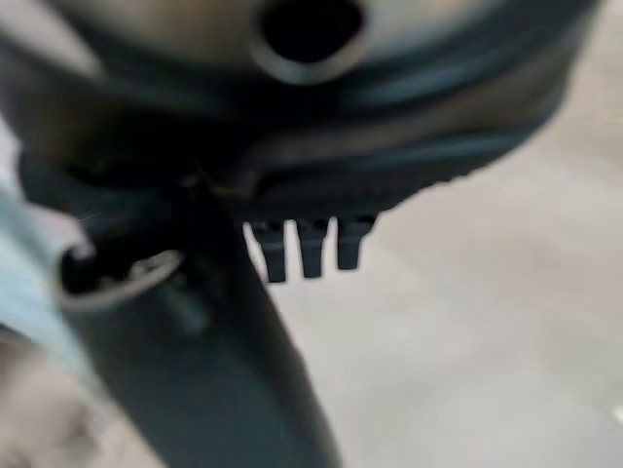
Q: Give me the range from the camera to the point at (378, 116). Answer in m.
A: Roughly 0.053 meters.
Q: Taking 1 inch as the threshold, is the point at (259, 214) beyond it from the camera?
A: yep
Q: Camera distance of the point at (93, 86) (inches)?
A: Roughly 1.7 inches.
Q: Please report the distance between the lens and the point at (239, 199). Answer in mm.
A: Depth: 60 millimeters.
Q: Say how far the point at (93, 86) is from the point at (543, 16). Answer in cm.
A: Close to 8.9 centimeters.
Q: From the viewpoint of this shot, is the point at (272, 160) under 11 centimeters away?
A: yep
